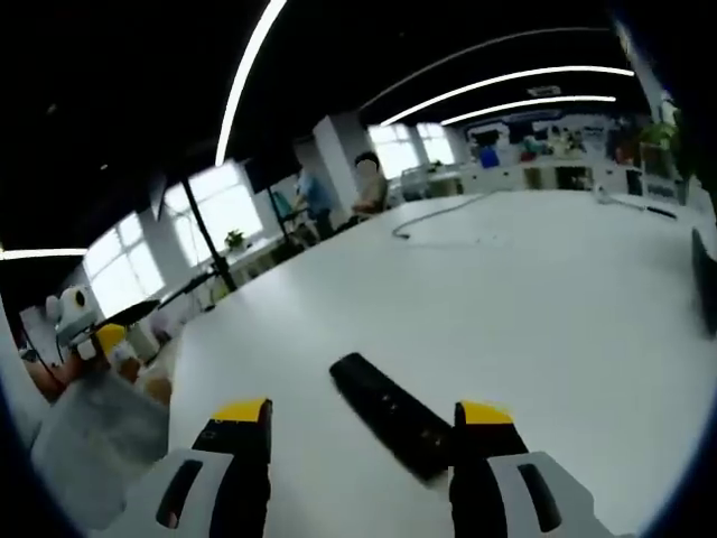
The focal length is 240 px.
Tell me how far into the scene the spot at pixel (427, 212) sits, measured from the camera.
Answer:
82.9 centimetres
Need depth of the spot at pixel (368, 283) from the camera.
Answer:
43.2 centimetres
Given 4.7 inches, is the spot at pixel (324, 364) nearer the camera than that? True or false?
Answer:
false
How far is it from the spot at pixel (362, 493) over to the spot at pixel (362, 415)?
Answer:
7.0 centimetres
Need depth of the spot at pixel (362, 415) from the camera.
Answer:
17.8 centimetres
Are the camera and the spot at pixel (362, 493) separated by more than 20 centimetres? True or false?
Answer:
false
